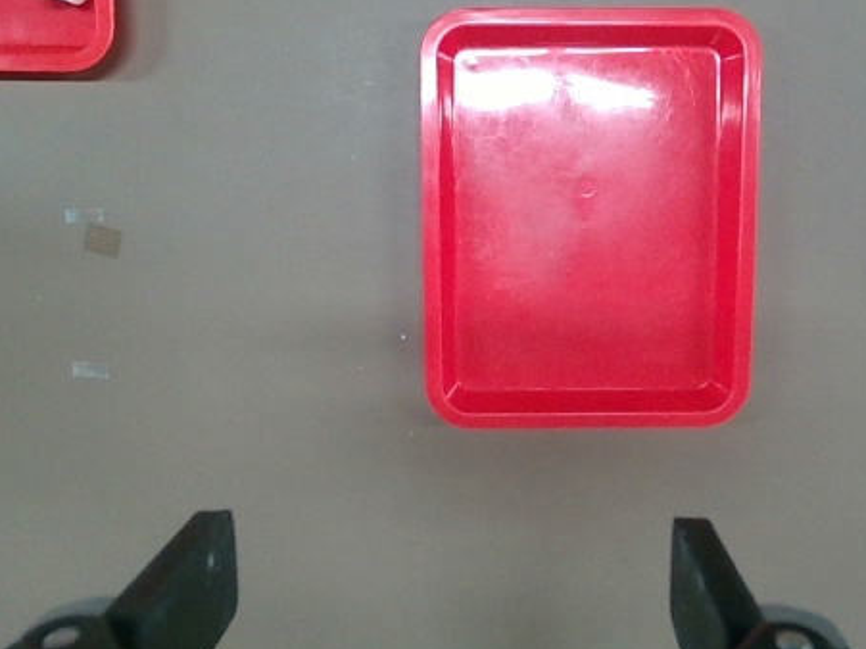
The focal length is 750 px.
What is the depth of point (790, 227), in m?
0.620
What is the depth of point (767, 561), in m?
0.655
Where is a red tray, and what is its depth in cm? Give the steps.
Location: (592, 135)
Endpoints: (592, 10), (592, 427)
Apparent size = 427 − 10 = 417 px
Actual size ≈ 33.1 cm
Distance = focal length × actual size / apparent size = 750 × 33.1 / 417 = 59.5 cm
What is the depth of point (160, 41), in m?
0.598
